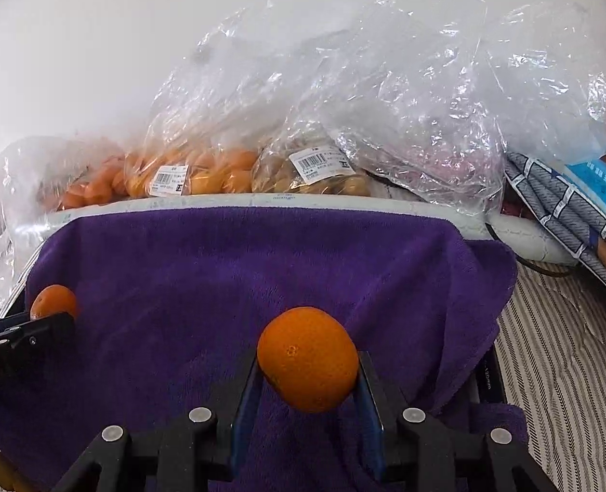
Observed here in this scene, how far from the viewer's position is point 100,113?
330mm

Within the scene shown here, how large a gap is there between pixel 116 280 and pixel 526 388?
297 mm

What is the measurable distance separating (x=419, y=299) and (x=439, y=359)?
4.1cm

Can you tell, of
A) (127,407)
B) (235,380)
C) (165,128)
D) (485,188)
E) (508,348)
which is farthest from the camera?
(165,128)

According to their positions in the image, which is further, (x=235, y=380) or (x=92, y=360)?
(x=92, y=360)

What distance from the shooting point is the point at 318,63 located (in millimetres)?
266

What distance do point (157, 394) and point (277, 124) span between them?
10.45 inches

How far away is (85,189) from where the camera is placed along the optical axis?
297 mm

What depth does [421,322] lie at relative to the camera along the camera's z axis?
152 mm

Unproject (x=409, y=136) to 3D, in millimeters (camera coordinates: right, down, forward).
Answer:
(88, -94, 228)

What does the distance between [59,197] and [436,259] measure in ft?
1.270

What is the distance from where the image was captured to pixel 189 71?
11.34 inches

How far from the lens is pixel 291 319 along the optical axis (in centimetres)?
10.3

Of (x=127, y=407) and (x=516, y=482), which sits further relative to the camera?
(x=127, y=407)

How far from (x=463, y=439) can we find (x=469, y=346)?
2.69 inches

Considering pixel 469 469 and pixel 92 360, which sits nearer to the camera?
pixel 469 469

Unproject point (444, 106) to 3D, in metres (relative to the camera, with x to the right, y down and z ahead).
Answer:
(0.113, -0.117, 0.202)

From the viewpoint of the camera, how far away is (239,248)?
8.24 inches

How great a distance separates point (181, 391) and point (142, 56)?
0.388 m

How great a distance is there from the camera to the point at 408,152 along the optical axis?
22.1 cm

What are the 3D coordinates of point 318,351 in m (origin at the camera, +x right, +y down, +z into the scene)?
(0.005, 0.034, 0.092)

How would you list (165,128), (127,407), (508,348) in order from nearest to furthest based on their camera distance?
(127,407) < (508,348) < (165,128)

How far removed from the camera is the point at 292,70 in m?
0.276
